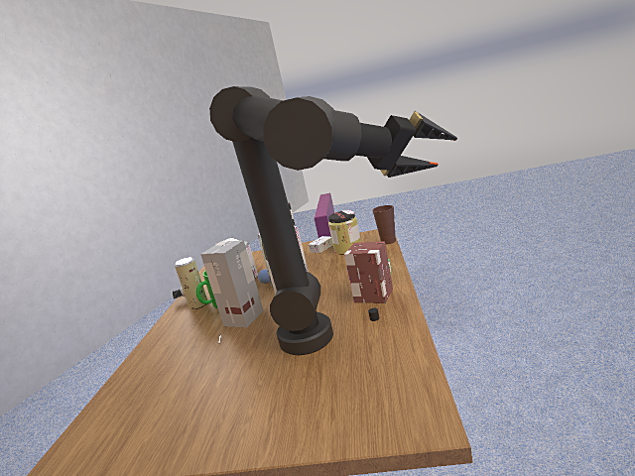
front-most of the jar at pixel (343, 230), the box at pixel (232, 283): the box
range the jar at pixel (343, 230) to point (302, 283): 469 millimetres
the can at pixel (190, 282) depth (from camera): 1077 millimetres
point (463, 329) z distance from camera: 2306 millimetres
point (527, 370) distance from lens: 1903 millimetres
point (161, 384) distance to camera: 803 millimetres
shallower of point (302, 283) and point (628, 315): point (302, 283)
